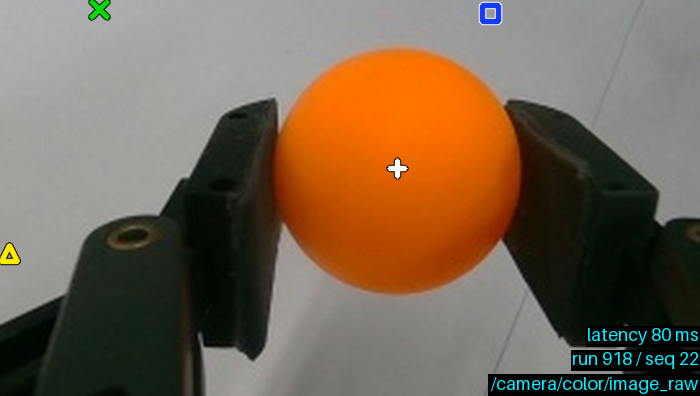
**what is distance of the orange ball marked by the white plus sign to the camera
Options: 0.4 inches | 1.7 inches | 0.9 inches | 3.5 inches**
3.5 inches

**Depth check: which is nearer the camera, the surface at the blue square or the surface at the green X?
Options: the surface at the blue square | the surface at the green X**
the surface at the green X

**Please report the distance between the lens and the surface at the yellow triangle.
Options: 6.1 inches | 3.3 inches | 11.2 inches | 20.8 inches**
6.1 inches

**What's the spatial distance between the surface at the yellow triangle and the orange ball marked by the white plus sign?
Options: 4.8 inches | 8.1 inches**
4.8 inches

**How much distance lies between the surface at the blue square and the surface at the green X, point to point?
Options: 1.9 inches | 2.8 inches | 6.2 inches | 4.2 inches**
6.2 inches

